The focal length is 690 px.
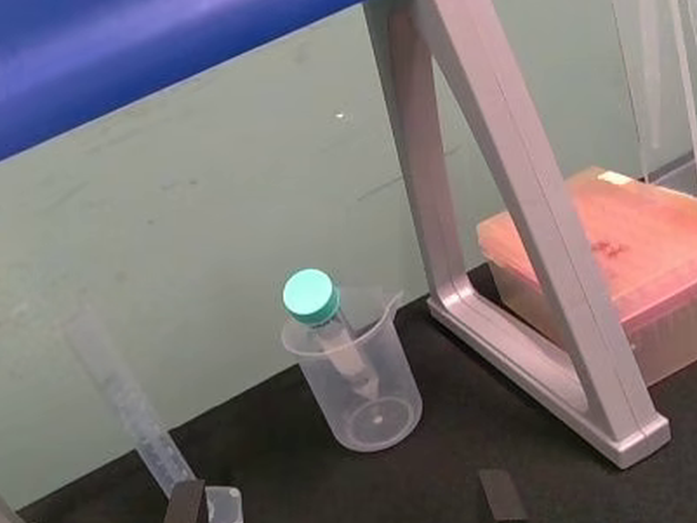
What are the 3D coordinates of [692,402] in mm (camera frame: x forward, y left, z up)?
(293, -143, -58)

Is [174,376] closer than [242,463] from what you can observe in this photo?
No

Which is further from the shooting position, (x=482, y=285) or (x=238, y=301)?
(x=238, y=301)

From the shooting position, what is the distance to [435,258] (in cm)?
39.1

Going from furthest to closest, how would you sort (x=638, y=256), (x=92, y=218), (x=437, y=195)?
(x=92, y=218), (x=437, y=195), (x=638, y=256)

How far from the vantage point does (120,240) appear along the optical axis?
664 millimetres

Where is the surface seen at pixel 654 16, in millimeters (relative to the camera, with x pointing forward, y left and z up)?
(283, -125, 101)

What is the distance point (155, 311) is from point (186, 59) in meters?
0.50

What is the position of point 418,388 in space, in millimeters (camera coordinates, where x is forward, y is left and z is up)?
(357, -35, -65)

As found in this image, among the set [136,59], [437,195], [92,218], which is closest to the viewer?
[136,59]

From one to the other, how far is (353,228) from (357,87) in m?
0.15

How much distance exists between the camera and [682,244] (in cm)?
29.3

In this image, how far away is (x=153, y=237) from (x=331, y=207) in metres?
0.18

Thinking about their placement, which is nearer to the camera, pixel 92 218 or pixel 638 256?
pixel 638 256

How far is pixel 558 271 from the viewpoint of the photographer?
25.6 cm

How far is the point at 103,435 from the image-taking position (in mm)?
730

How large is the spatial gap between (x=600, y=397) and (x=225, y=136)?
47.9cm

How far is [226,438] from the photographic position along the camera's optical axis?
397mm

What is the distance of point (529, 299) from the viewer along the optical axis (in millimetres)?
353

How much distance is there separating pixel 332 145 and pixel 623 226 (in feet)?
1.36

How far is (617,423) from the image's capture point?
0.27 metres

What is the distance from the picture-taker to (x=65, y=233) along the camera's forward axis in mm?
644

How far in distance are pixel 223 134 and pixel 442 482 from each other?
1.447 ft
